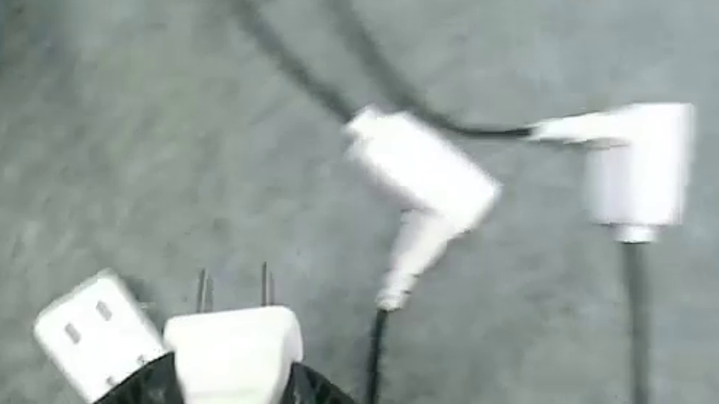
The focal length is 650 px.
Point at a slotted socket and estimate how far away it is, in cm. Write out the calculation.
Pixel: (98, 327)
Edges: (54, 364), (141, 305)
Size in pixels = sqrt((141 - 54)^2 + (364 - 305)^2) = 105 px
Real size: about 3.4 cm
Depth = focal length * real size / size in pixels = 650 * 3.4 / 105 = 21.0 cm
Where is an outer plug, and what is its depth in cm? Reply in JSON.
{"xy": [639, 164], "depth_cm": 26.7}
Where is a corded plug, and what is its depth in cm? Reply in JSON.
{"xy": [424, 178], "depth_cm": 23.3}
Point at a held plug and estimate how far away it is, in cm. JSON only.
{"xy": [233, 352], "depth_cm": 13.0}
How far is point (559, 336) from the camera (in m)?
0.28
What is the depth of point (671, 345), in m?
0.30
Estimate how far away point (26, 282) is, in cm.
21.7
